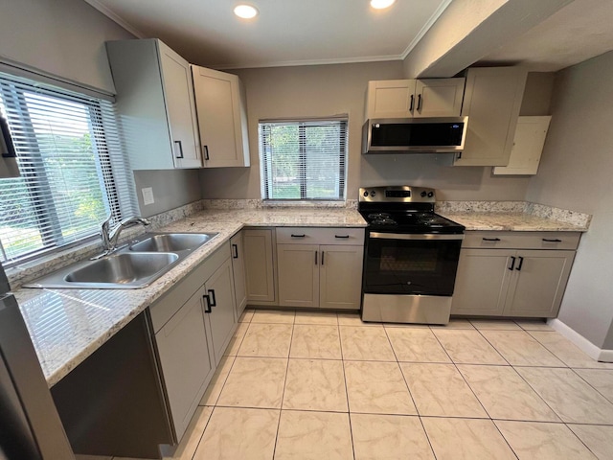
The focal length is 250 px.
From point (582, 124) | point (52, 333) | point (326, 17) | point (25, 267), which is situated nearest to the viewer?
point (52, 333)

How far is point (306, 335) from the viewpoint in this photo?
7.14 ft

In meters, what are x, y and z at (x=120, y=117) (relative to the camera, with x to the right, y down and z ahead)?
(-1.28, -0.77, 1.73)

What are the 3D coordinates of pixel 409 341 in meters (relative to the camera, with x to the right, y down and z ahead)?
(0.87, 0.94, 2.12)

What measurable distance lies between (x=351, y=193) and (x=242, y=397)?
2.06m

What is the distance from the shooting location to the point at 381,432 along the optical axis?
1408 mm

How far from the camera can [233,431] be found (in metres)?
1.42

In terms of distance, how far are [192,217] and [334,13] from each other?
80.7 inches

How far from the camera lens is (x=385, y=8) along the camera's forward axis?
1.65 metres

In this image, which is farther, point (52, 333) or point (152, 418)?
point (152, 418)

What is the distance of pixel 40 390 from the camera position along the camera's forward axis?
21.3 inches

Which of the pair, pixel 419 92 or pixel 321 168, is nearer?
pixel 419 92

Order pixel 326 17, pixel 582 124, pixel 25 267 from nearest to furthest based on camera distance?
1. pixel 25 267
2. pixel 326 17
3. pixel 582 124

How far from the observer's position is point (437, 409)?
1.53m

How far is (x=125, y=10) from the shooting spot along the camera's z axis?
161 centimetres

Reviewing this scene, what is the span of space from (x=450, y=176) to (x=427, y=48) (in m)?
1.23

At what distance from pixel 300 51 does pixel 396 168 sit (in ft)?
4.68

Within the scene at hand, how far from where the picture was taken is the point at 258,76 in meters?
2.56

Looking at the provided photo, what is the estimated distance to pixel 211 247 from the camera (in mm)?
1570

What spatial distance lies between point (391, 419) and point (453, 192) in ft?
7.16

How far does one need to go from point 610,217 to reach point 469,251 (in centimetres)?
91

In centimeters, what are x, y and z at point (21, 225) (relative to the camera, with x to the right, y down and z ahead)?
(-139, -2, 123)

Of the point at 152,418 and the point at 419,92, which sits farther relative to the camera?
the point at 419,92
